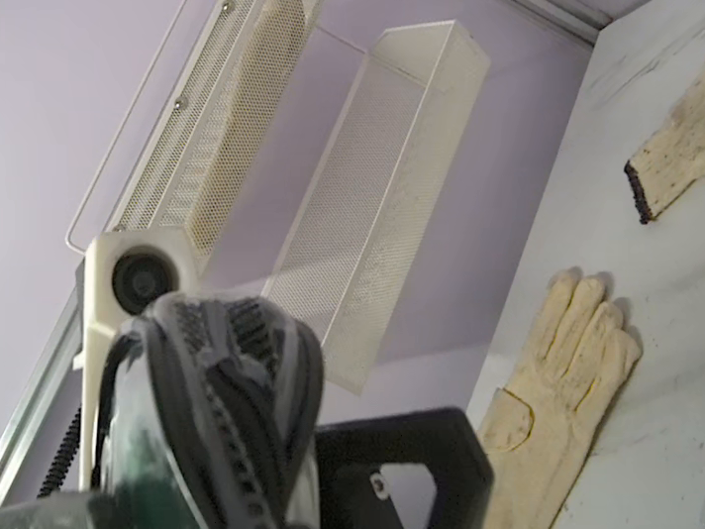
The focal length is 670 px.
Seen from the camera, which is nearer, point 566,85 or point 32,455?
point 32,455

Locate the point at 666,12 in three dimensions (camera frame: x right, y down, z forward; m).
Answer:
(0.298, -0.232, 0.682)

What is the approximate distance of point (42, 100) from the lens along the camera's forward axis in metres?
0.645

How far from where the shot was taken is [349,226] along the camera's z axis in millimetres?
704

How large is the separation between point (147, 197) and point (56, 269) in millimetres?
115

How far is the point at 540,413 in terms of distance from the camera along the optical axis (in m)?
0.598

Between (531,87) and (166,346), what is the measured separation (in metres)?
0.772

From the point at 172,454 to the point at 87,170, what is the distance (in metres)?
0.634

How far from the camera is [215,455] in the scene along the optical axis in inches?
3.50

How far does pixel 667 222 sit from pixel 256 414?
1.735ft

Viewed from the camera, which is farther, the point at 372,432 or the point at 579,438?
the point at 579,438

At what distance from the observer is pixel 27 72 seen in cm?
64.0

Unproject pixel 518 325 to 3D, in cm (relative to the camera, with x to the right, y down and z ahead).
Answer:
(15.4, 5.0, 69.3)

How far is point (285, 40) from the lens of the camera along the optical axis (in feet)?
1.938

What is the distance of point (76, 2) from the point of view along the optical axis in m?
0.655

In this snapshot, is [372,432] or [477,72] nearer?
[372,432]

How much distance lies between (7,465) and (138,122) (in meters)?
0.343

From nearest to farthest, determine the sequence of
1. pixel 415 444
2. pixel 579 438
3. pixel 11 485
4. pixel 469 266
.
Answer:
1. pixel 415 444
2. pixel 579 438
3. pixel 11 485
4. pixel 469 266

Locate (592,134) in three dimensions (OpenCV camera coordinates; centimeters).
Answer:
(23.6, -12.7, 71.4)

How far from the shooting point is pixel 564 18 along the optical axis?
0.807 metres

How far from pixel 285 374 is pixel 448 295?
2.199ft

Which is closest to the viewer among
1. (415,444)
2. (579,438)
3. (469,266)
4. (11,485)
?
(415,444)

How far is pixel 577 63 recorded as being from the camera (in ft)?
2.713
